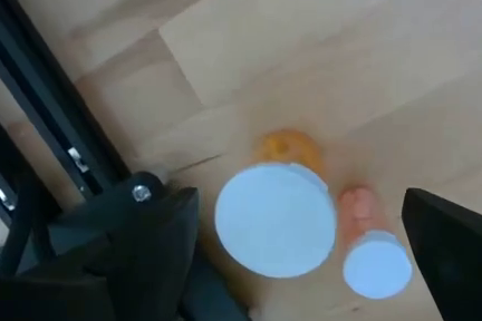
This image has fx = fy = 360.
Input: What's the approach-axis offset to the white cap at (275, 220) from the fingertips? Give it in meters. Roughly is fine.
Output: 0.02
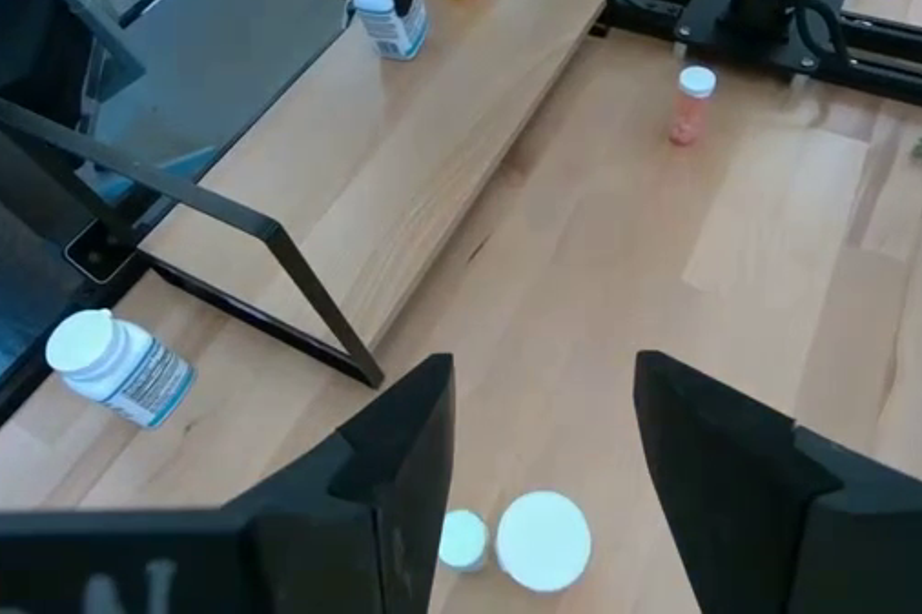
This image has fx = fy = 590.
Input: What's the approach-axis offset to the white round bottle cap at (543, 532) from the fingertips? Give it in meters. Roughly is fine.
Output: 0.13
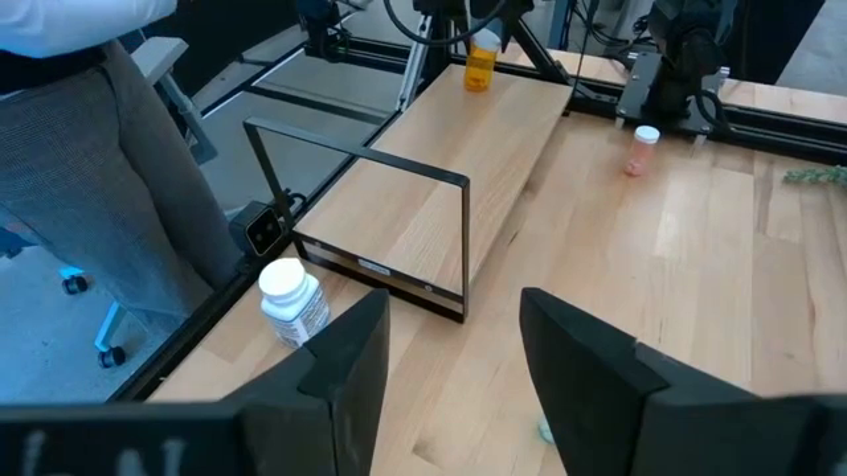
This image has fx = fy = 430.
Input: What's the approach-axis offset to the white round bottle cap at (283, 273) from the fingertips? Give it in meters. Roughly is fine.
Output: 0.24
